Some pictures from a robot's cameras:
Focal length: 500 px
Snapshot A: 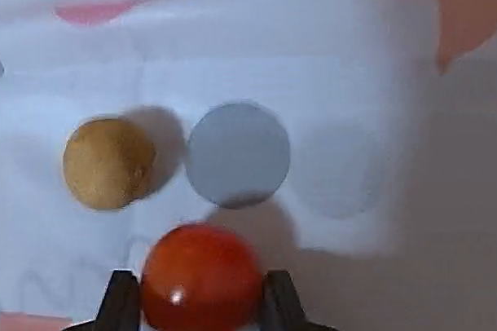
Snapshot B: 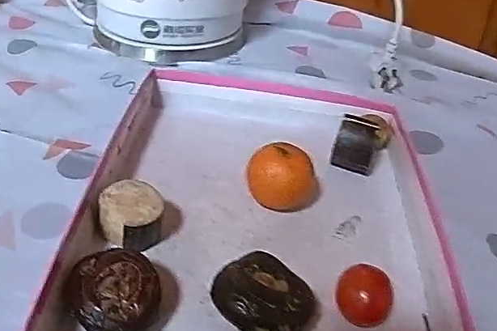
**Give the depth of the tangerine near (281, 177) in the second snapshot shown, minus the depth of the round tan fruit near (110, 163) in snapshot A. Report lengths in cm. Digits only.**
14.4

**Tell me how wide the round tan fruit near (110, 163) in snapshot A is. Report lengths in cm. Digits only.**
2.6

